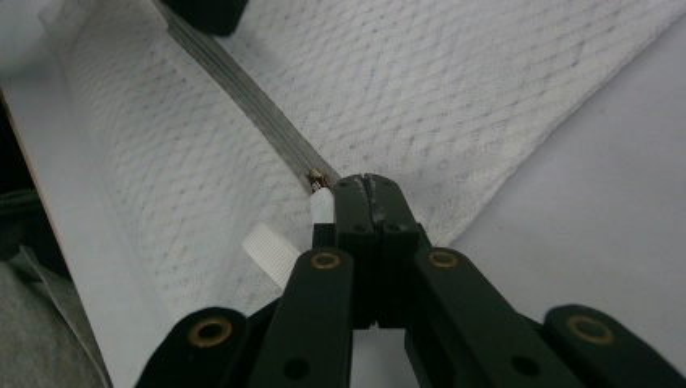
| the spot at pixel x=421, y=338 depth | 6.9 centimeters |
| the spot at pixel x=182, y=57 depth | 17.7 centimeters |
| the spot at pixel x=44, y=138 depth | 21.2 centimeters |
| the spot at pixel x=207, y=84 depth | 16.4 centimeters |
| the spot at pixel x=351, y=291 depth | 6.1 centimeters |
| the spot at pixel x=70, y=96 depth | 21.4 centimeters |
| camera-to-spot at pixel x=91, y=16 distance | 22.6 centimeters |
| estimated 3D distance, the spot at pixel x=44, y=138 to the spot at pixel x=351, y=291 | 24.2 centimeters |
